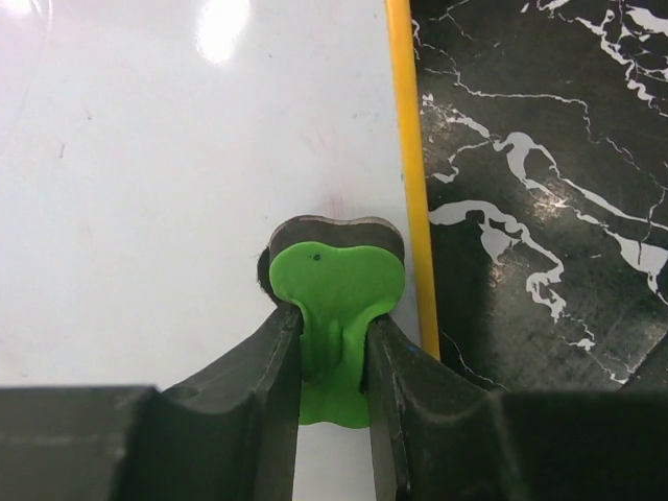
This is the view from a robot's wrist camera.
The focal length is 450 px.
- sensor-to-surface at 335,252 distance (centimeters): 11.5
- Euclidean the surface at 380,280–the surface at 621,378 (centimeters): 13.4
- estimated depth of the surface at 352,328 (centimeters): 12.2
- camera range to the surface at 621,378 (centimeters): 18.4
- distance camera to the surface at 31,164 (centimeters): 16.7
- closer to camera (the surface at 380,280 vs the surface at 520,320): surface at 380,280
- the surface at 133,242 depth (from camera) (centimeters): 16.5
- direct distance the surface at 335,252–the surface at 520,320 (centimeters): 12.7
